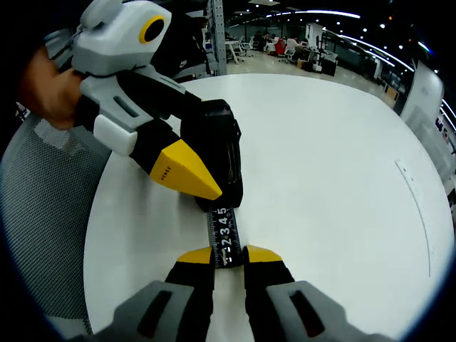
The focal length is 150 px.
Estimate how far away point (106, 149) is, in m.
0.223
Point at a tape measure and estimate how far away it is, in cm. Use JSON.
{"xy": [218, 154], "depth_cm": 10.9}
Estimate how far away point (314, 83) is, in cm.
39.6
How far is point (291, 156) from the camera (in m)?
0.190
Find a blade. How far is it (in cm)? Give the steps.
Pixel: (222, 234)
Edge pixels: (210, 240), (238, 235)
Apparent size = √((238 − 210)² + (240 − 235)²) = 28 px
True size ≈ 2.3 cm
Distance = focal length × true size ÷ apparent size = 150 × 2.3 ÷ 28 = 12.3 cm
